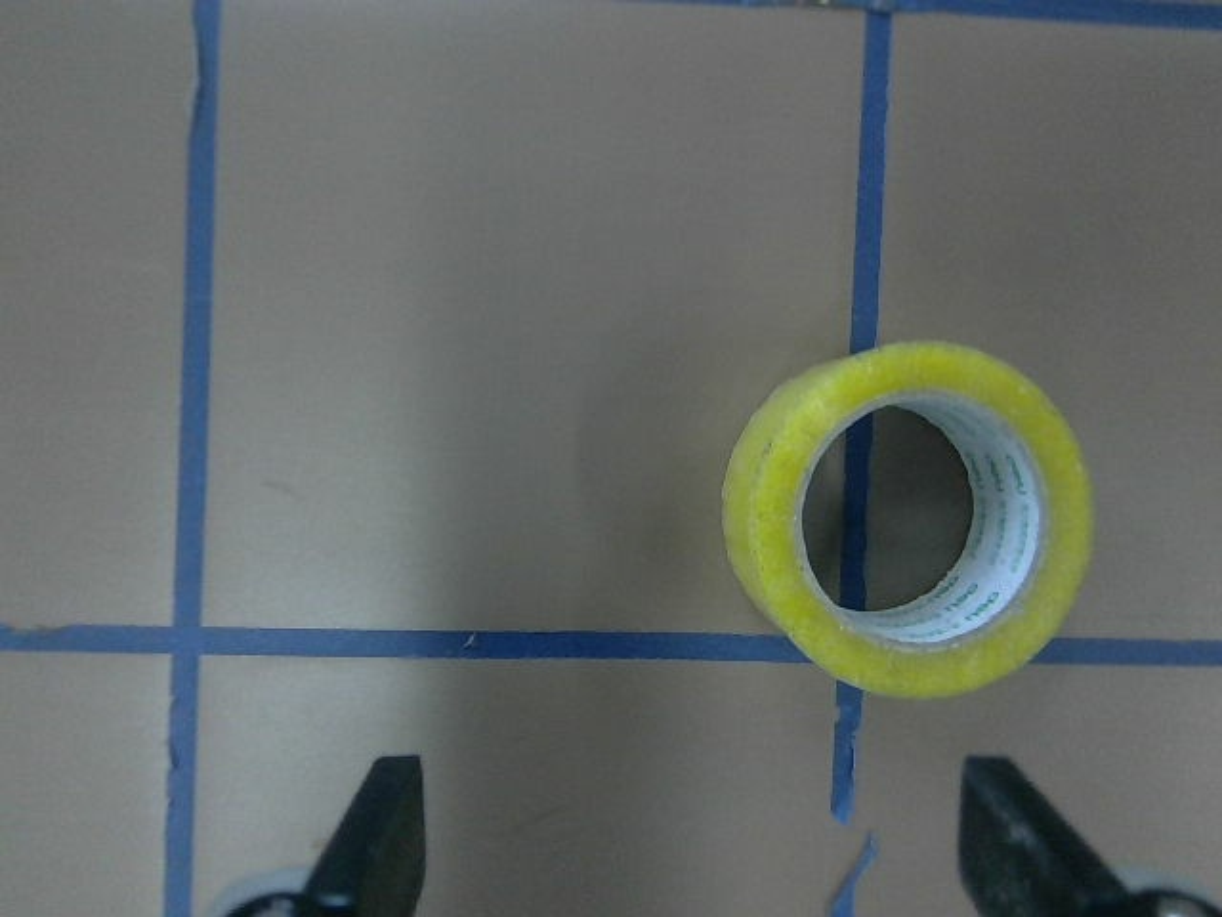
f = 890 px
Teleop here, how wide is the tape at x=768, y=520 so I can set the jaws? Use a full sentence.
In reality, the tape at x=768, y=520 is 11.6 cm wide.
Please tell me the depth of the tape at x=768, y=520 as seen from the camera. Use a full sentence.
The camera is separated from the tape at x=768, y=520 by 26.4 cm.
